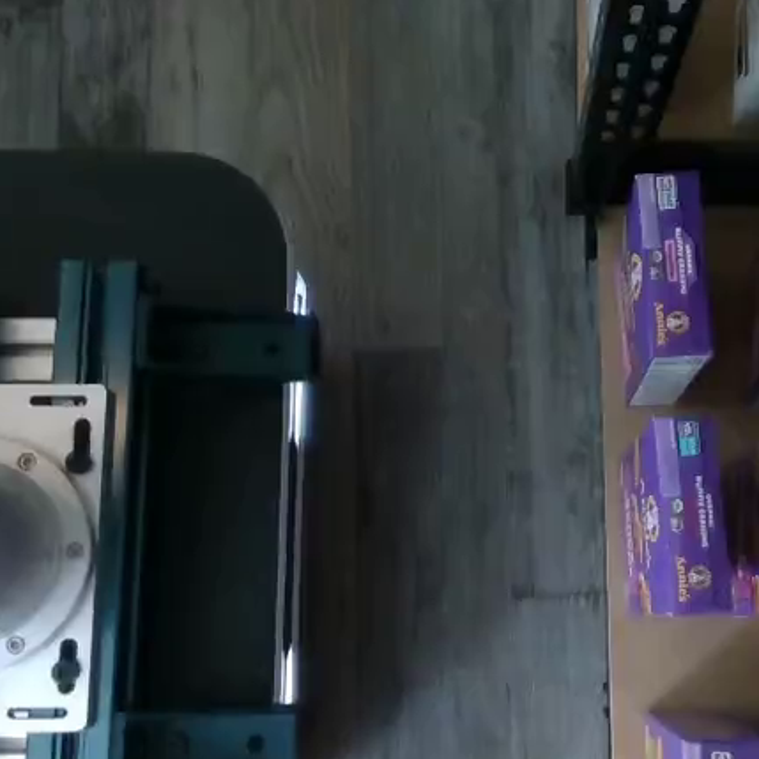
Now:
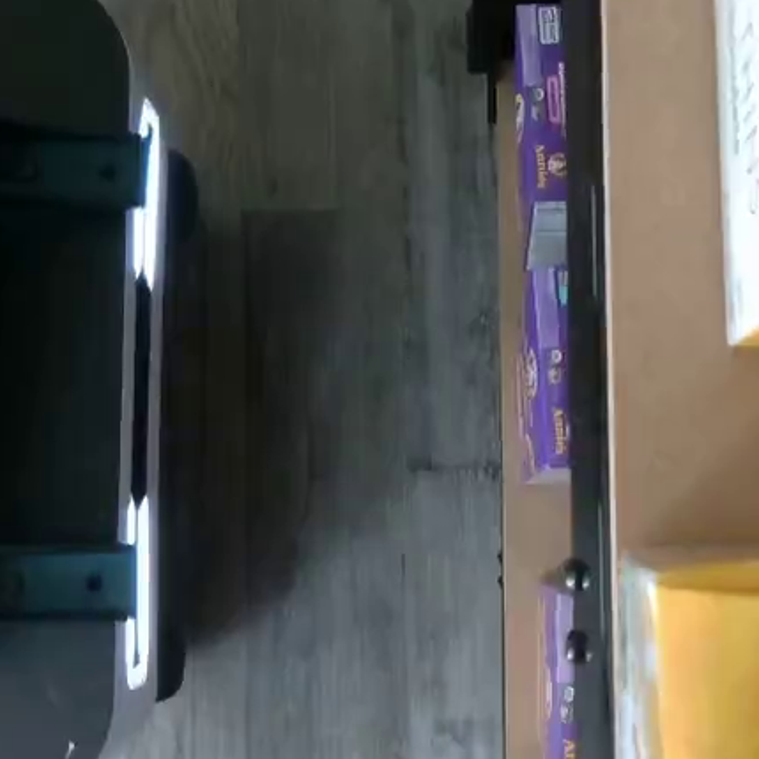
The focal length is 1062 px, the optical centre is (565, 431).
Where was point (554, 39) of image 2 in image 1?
[671, 205]
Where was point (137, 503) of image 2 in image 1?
[285, 658]
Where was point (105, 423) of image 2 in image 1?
[263, 584]
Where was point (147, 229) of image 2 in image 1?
[303, 397]
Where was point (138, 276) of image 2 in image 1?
[291, 442]
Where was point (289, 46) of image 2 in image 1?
[398, 194]
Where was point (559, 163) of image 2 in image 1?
[678, 319]
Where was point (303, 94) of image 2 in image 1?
[411, 238]
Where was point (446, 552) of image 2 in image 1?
[550, 681]
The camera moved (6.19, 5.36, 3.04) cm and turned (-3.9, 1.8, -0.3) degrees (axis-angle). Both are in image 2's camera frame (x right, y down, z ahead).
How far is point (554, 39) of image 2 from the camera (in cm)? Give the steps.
Same point in image 1: (671, 205)
Lens distortion: small
Without the rotation = (671, 205) rotated by (3.9, -1.8, 0.3) degrees = (640, 129)
Shift in y = 129 - 39 = 90 px
Pixels from centre = 129 - 431 = -302 px
Depth = (focal length * move down - pixels from centre * move ahead) / shift = (1062 * 5.36 - (-302) * 3.04) / 90 = (5692.32 - (-918.08)) / 90 = 6610.4 / 90 = 73.4 cm
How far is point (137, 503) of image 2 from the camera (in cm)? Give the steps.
Same point in image 1: (285, 658)
Lens distortion: small
Without the rotation = (285, 658) rotated by (3.9, -1.8, 0.3) degrees = (252, 583)
Shift in x = 252 - 137 = 115 px
Pixels from centre = 252 - 565 = -313 px
Depth = (focal length * move right - pixels from centre * move ahead) / shift = (1062 * 6.19 - (-313) * 3.04) / 115 = (6573.78 - (-951.52)) / 115 = 7525.3 / 115 = 65.4 cm
